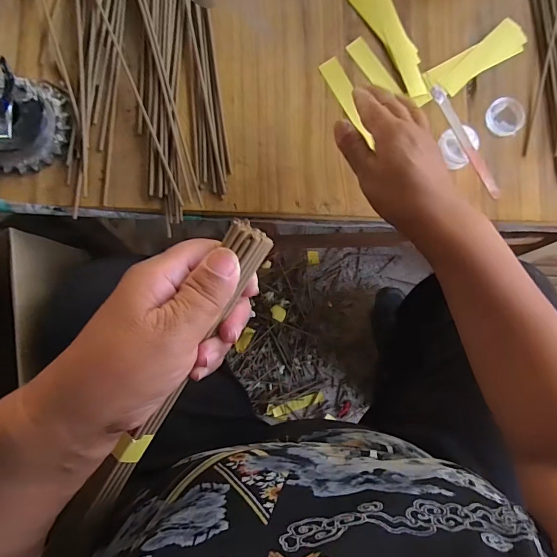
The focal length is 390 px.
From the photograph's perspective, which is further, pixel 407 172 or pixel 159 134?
pixel 159 134

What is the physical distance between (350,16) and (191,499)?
0.463 metres

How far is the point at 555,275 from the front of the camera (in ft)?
2.575

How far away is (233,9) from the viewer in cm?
41.4

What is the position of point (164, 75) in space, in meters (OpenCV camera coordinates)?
(-0.105, -0.189, 0.397)

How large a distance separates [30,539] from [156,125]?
0.334 m

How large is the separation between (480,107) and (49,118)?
16.46 inches

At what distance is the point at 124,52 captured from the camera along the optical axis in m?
0.402

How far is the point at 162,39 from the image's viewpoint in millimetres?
402

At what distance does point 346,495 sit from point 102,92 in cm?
40.6

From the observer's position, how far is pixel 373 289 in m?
0.815

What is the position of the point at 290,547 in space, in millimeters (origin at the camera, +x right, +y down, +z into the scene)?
(6, 128, 173)

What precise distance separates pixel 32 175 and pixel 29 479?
0.291 m

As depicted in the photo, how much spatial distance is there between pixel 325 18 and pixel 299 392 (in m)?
0.603

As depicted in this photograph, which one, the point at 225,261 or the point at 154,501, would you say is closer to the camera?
the point at 225,261

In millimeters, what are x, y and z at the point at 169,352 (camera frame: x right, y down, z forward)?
(-48, 34, 173)

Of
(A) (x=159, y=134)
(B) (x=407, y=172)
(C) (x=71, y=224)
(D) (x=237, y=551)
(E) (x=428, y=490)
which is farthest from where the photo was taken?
(C) (x=71, y=224)

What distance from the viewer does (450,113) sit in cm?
38.0

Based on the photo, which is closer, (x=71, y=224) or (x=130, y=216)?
(x=130, y=216)

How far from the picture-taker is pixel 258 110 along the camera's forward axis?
40.4cm

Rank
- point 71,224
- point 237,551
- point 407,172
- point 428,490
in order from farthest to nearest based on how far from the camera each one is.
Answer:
1. point 71,224
2. point 407,172
3. point 428,490
4. point 237,551

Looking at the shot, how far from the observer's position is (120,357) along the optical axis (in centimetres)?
16.7

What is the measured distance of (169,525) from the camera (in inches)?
7.63
